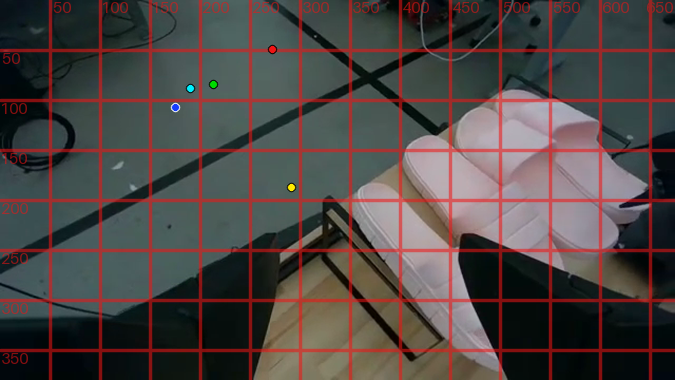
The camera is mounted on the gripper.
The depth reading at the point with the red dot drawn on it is 2.28 meters.
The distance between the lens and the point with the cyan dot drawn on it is 2.03 meters.
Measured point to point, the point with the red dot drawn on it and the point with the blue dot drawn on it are 0.76 meters apart.
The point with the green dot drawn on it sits 2.06 meters from the camera.
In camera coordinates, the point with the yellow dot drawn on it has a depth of 1.67 meters.
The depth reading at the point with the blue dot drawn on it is 1.93 meters.
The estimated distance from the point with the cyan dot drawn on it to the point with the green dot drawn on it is 0.14 meters.
